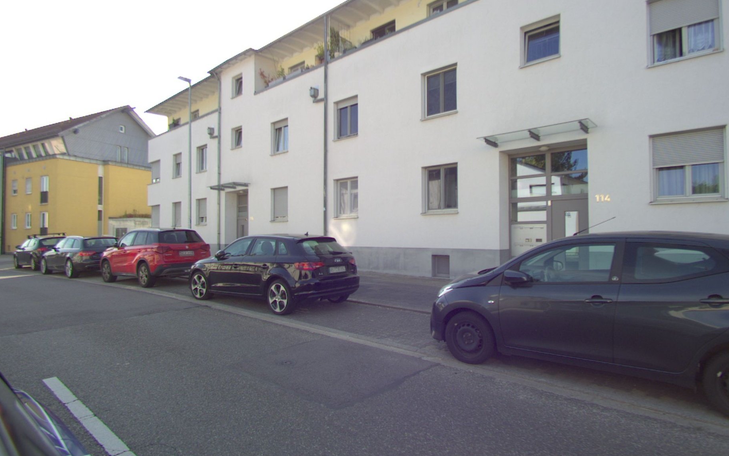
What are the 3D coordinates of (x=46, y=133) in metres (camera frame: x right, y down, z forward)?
(-28.11, -8.14, 35.15)

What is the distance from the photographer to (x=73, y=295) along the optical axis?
935 cm

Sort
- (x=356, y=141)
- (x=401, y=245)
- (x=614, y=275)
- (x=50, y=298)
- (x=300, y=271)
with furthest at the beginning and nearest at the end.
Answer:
(x=356, y=141)
(x=401, y=245)
(x=50, y=298)
(x=300, y=271)
(x=614, y=275)

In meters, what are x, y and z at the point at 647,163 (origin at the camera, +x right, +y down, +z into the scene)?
(5.76, -1.28, 8.08)

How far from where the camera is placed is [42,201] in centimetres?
3159

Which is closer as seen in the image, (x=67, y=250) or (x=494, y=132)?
(x=494, y=132)

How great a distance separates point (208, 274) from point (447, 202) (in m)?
6.63

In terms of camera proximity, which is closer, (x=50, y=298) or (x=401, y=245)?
(x=50, y=298)

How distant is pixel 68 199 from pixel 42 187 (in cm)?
266

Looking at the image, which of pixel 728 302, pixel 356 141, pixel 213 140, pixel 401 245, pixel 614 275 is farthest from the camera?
pixel 213 140

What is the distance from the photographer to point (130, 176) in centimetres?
3521

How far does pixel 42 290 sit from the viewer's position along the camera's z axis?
1028 cm

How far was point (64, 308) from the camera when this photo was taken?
7689 mm

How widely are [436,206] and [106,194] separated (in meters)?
32.3

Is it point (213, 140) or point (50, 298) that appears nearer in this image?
point (50, 298)

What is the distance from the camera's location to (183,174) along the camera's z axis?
22.2 m

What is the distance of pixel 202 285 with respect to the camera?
8.62m

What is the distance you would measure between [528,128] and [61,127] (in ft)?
136

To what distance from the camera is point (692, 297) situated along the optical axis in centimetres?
314

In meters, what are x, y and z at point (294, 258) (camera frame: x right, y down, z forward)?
(-1.21, 0.51, 6.88)

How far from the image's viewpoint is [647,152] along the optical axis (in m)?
8.10

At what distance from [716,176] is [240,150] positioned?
54.7 feet

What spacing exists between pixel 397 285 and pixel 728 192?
6.70 meters
